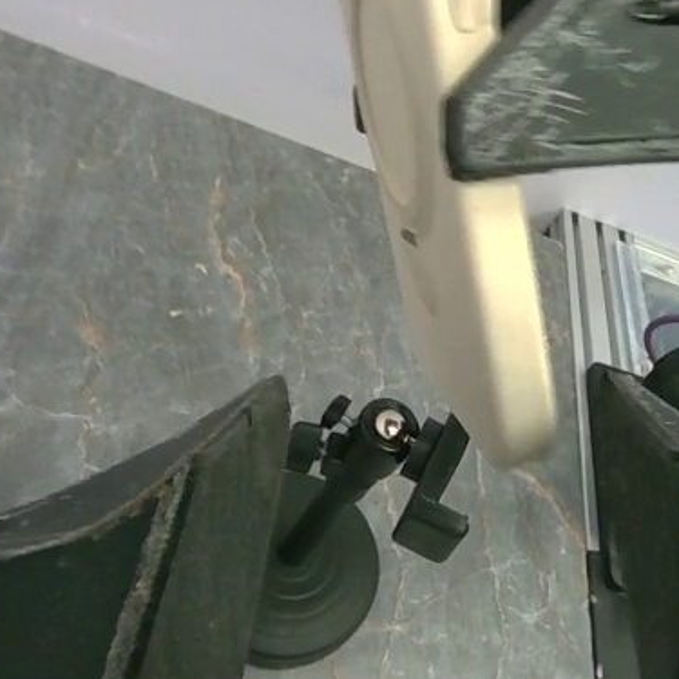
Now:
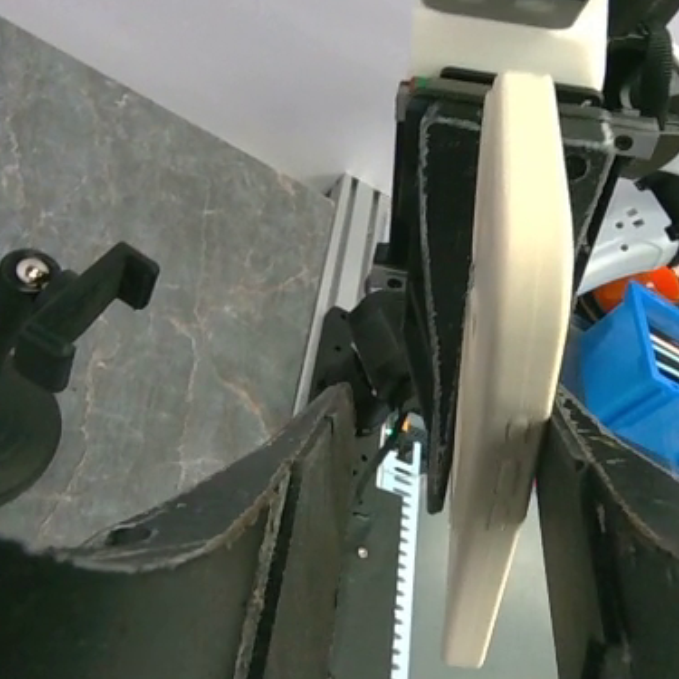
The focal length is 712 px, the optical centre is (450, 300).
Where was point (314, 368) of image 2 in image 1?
[590, 436]
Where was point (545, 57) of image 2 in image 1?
out of view
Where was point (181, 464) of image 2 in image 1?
[493, 570]
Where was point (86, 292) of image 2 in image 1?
[457, 444]
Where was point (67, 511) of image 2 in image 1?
[401, 642]
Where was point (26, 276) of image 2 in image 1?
[386, 431]
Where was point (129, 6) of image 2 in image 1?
[338, 78]
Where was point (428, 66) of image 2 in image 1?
moved
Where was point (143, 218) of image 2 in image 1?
[393, 299]
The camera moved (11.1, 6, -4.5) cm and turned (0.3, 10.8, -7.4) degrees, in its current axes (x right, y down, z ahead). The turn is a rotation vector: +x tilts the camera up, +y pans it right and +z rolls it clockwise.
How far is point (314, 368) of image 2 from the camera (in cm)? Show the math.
Match in image 1: (590, 436)
Lens distortion: small
Corrected for the turn = (590, 436) rotated by (-0.3, -10.8, 7.4) degrees = (436, 446)
Disparity in x = 436 - 314 = 122 px
Pixels from centre = 436 - 450 = -14 px
Depth = (focal length * move right - pixels from centre * move ahead) / disparity = (712 * 11.1 - (-14) * (-4.5)) / 122 = (7903.2 - 63) / 122 = 7840.2 / 122 = 64.3 cm
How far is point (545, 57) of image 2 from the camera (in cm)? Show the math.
Match in image 1: out of view, so can't triangulate
Depth ~ 20.6 cm
